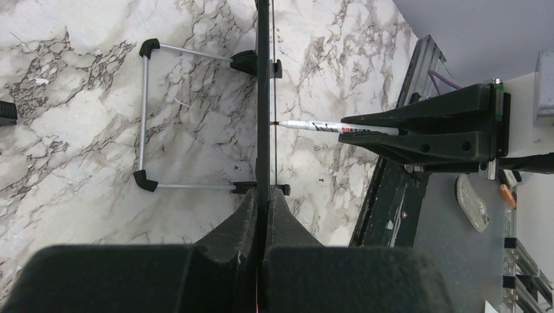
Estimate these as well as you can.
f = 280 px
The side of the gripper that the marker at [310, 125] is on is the right.
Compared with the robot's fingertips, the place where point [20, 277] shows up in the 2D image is lower.
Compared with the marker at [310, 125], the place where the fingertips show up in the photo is lower.
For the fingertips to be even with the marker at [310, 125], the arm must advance 123mm.
